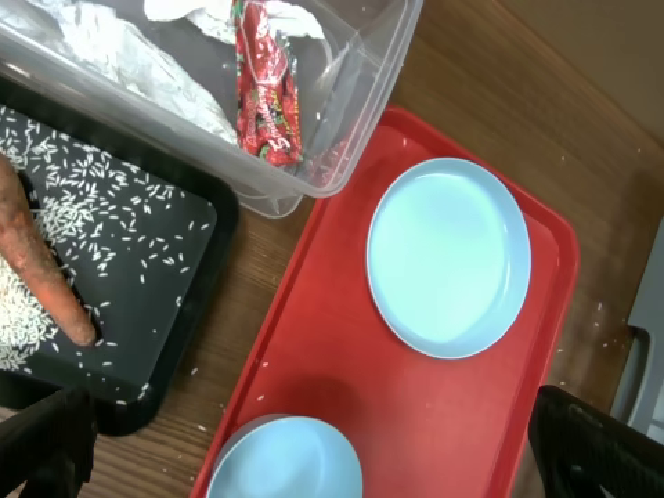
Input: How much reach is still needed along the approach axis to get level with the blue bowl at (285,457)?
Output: approx. 7.2 in
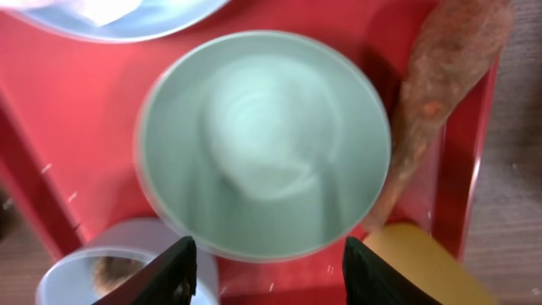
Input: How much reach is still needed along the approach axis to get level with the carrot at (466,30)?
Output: approx. 2.3 in
